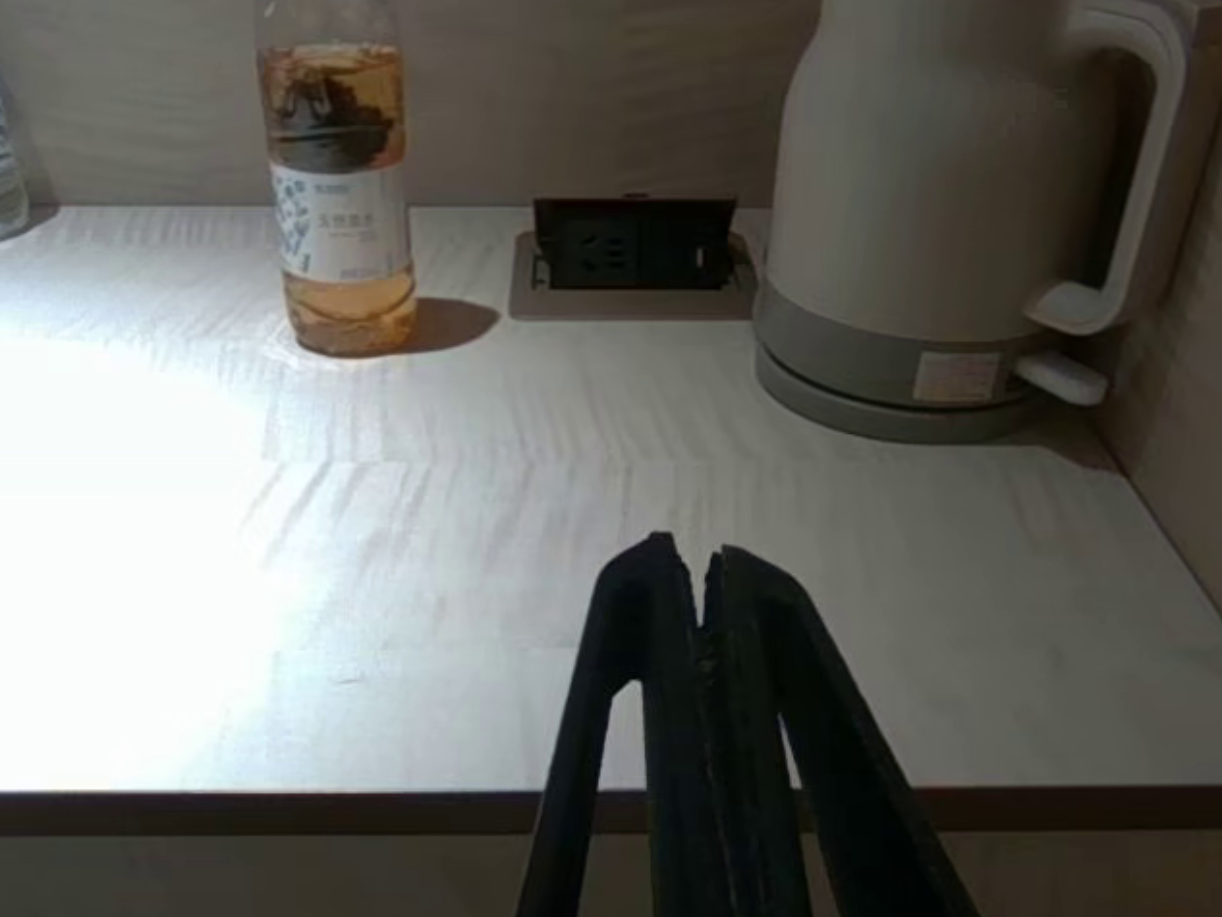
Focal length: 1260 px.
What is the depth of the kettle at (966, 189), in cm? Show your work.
Real size ≈ 16.9 cm
Edge pixels: (780, 146), (1179, 240)
Size in the image = sqrt((1179 - 780)^2 + (240 - 146)^2) = 410 px
Depth = focal length * real size / size in the image = 1260 * 16.9 / 410 = 51.9 cm
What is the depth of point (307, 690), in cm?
41.9
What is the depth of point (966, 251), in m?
0.505
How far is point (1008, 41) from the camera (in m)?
0.463
